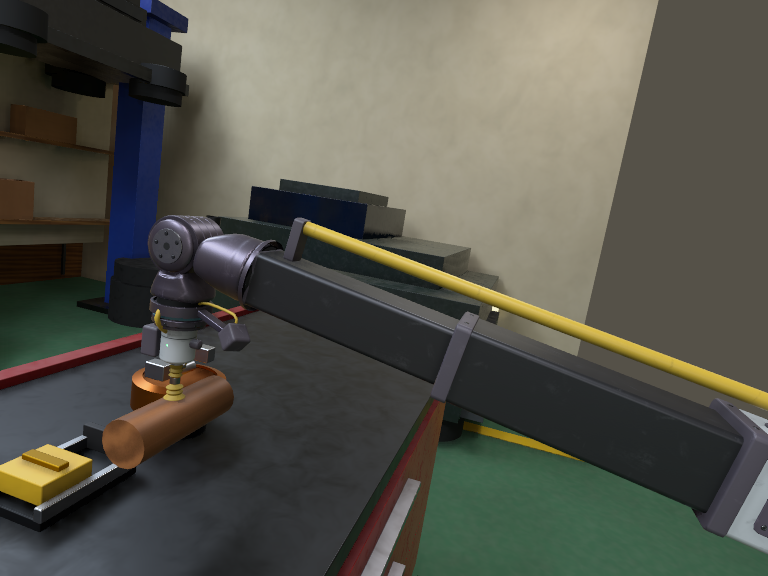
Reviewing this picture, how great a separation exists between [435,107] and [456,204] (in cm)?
84.0

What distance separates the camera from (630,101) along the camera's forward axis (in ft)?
12.602

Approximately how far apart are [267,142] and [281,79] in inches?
22.87

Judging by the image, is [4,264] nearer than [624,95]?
No

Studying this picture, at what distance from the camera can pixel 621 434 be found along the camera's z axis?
1.444ft

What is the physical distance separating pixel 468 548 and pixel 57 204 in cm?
438.2

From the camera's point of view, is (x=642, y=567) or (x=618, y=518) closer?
(x=642, y=567)

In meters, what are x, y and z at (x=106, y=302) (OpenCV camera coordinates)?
(-2.492, 0.130, 4.490)

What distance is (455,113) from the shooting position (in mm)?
4213

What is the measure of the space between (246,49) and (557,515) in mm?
4548

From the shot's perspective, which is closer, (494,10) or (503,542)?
(503,542)

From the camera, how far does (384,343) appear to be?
1.637ft

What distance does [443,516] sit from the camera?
2195mm

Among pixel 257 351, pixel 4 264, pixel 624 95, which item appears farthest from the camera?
pixel 4 264

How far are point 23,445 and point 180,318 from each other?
1.339 feet

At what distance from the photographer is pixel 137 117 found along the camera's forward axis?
417.7 cm

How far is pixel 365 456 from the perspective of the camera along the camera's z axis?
0.873 meters

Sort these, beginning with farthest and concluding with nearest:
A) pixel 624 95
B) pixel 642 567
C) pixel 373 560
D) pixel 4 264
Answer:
pixel 4 264 > pixel 624 95 > pixel 642 567 > pixel 373 560

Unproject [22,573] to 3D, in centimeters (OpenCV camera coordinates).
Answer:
(-37.7, 29.8, 52.2)

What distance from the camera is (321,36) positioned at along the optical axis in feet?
14.628

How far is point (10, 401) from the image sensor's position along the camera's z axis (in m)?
0.868

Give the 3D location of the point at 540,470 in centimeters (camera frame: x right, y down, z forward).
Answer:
(86.2, 100.6, 275.5)

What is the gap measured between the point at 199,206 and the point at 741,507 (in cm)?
516.5
